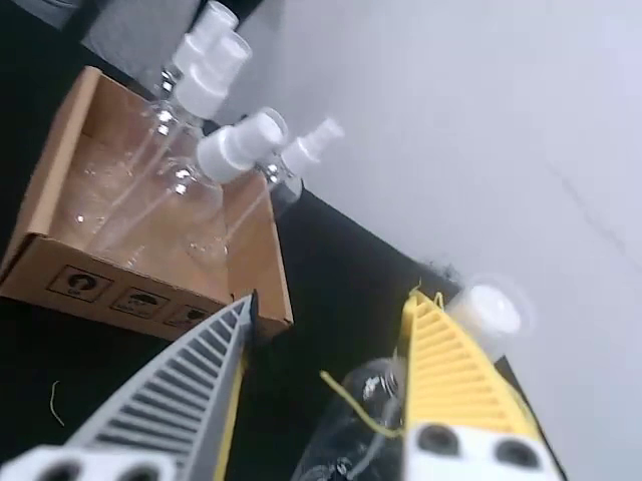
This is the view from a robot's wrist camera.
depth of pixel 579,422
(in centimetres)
61.8 centimetres.

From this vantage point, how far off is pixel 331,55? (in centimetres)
120.5 centimetres.

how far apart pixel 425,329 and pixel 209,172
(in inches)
5.4 inches.

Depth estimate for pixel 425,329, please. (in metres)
0.116 metres.

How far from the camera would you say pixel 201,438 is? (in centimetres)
8.4 centimetres.

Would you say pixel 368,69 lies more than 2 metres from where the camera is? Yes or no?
No.

